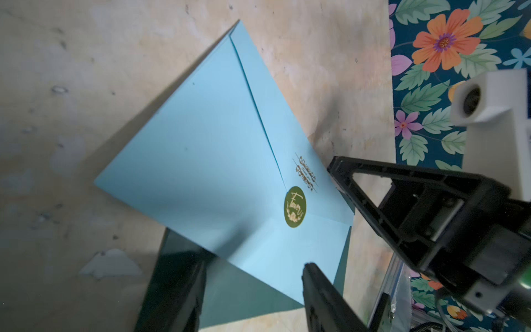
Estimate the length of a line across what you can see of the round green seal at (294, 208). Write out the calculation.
Physical size ≈ 3.1 cm
Opposite edges: (294, 227), (296, 186)
Apparent size = √((296 − 294)² + (227 − 186)²) = 41 px
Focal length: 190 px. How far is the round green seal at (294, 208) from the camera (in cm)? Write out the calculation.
Depth = focal length × physical size / apparent size = 190 × 3.1 / 41 = 14.4 cm
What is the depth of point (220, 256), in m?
0.102
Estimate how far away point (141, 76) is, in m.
0.078
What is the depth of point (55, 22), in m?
0.062
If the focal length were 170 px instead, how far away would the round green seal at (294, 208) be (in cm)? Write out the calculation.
Depth = focal length × physical size / apparent size = 170 × 3.1 / 41 = 12.9 cm
